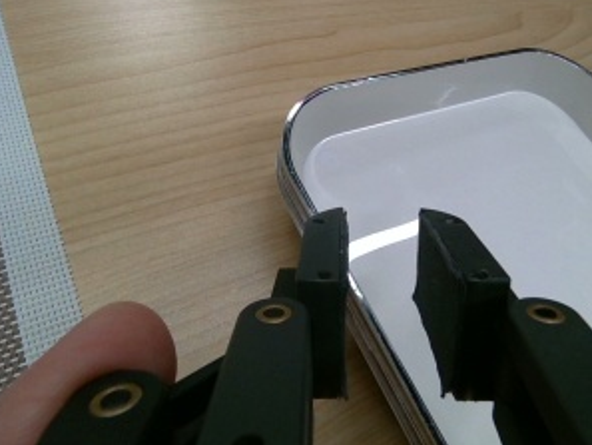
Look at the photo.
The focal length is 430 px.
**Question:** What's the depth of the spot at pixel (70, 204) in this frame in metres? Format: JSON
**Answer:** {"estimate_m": 0.142}

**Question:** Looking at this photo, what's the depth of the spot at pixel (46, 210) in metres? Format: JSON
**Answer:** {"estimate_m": 0.139}

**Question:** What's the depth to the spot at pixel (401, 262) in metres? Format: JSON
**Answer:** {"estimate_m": 0.140}

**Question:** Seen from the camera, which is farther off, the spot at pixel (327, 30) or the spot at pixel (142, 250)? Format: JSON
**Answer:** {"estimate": "spot at pixel (327, 30)"}

